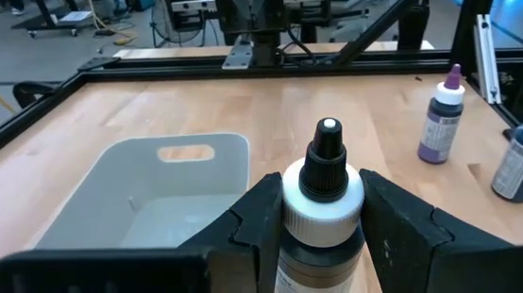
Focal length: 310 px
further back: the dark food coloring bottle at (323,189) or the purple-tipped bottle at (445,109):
The purple-tipped bottle.
